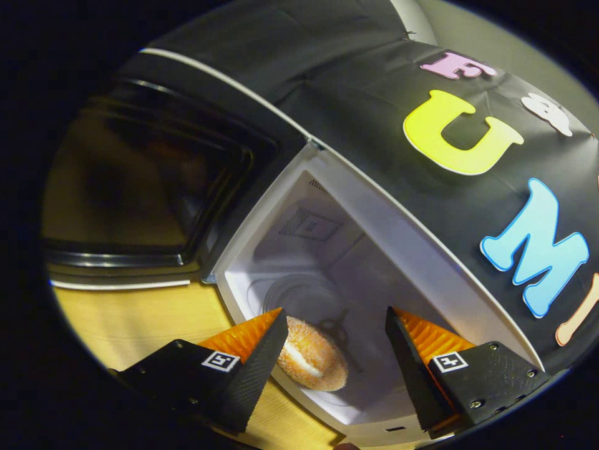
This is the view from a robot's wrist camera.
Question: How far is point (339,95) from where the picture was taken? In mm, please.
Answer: about 552 mm

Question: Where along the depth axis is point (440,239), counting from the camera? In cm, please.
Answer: about 35.9 cm

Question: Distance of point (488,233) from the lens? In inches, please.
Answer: about 11.5 in

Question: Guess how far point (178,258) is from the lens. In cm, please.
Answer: about 18.8 cm

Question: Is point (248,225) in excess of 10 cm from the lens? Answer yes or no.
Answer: yes

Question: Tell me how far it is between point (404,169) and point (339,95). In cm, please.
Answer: about 40.2 cm

